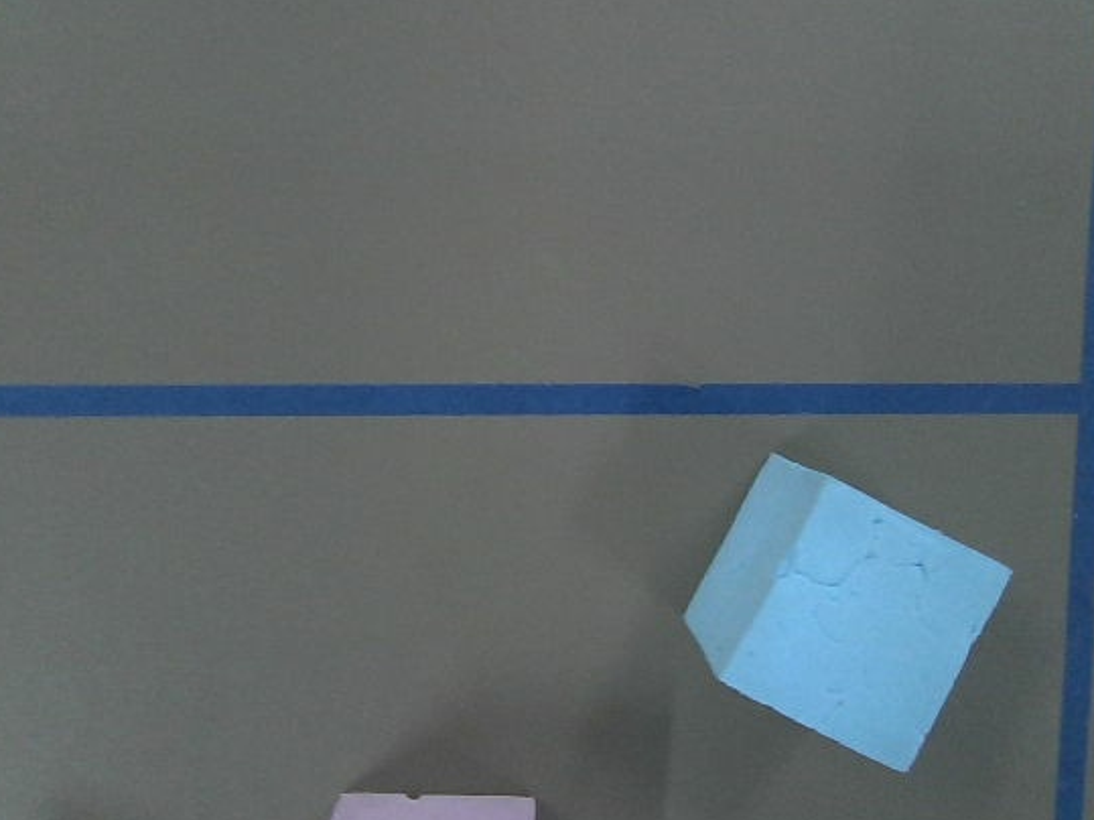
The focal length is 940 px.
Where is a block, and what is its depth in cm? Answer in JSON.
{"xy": [837, 611], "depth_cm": 25.0}
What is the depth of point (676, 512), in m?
0.30
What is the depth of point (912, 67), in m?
0.30
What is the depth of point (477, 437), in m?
0.30
